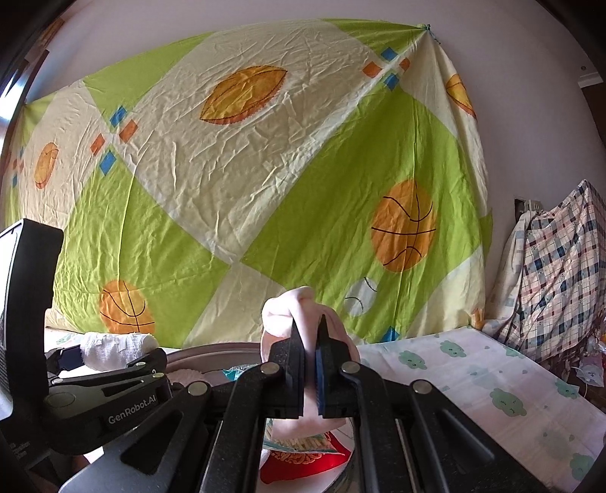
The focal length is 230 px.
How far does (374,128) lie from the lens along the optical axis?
348 millimetres

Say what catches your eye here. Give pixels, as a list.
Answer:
- pale pink cloth (284,315)

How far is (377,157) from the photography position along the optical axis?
365mm

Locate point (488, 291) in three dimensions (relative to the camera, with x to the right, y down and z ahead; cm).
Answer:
(43.7, 7.3, 42.8)

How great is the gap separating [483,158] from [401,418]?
0.514 metres

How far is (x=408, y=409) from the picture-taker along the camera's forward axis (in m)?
0.064

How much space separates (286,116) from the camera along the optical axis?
1.069 feet

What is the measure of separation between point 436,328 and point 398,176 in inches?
12.53

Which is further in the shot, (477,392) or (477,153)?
(477,153)

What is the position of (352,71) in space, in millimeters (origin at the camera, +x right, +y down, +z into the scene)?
(88, -355, 324)

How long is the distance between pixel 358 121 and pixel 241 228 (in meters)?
0.264

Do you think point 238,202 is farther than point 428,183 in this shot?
No

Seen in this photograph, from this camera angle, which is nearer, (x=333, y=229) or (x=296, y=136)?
(x=296, y=136)

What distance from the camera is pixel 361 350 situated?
1.269 ft

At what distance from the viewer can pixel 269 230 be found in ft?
1.173

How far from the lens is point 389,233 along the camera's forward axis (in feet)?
1.255

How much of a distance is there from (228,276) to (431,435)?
0.362 metres

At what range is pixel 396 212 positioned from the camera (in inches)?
14.85
